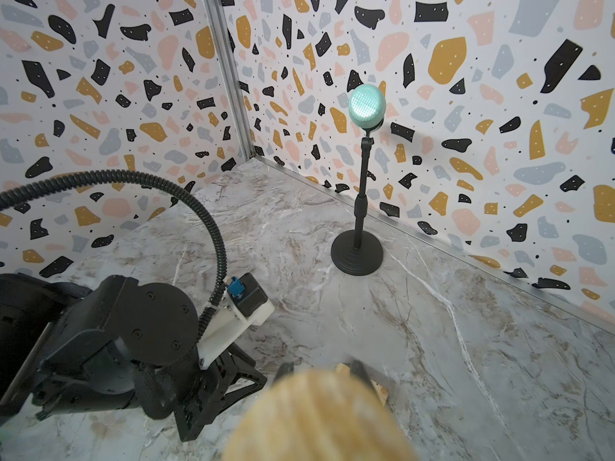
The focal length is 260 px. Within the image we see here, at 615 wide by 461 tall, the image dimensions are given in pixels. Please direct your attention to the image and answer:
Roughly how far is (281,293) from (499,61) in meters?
0.515

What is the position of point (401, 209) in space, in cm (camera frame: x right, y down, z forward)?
(23.8, -5.1, 63.6)

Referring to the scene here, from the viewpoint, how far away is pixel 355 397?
3.48 inches

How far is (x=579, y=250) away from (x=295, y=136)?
0.662 meters

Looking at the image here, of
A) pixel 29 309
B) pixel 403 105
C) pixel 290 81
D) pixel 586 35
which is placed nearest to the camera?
pixel 29 309

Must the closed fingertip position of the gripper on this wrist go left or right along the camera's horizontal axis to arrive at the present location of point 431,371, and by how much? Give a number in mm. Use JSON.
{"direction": "right", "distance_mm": 193}

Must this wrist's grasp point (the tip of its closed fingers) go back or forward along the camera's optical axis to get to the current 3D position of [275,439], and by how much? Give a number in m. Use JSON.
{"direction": "back", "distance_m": 0.021}

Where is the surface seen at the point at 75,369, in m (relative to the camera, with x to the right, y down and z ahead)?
(-0.156, 0.087, 0.184)

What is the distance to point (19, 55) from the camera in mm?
492

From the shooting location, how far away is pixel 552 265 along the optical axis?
0.467 meters

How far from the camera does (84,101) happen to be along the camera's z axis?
0.579 metres

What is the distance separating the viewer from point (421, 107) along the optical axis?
1.566 feet

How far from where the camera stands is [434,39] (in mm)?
409

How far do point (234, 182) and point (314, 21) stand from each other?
0.442 metres

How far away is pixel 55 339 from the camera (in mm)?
187

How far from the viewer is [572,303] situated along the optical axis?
474 mm

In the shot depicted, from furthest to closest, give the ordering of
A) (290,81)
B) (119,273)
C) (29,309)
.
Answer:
(290,81) → (119,273) → (29,309)

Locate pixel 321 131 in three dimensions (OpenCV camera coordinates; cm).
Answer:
(3.9, -24.1, 66.9)

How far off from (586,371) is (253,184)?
2.596 feet

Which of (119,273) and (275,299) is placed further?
(119,273)

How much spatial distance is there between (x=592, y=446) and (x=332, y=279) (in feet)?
1.403

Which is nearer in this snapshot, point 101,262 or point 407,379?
point 407,379

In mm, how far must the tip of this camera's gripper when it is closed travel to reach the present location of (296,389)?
16

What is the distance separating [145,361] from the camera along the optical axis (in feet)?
0.569

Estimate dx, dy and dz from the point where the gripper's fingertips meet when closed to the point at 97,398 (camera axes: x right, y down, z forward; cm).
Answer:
(-16.6, 7.0, 11.3)

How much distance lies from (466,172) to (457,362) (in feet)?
1.056
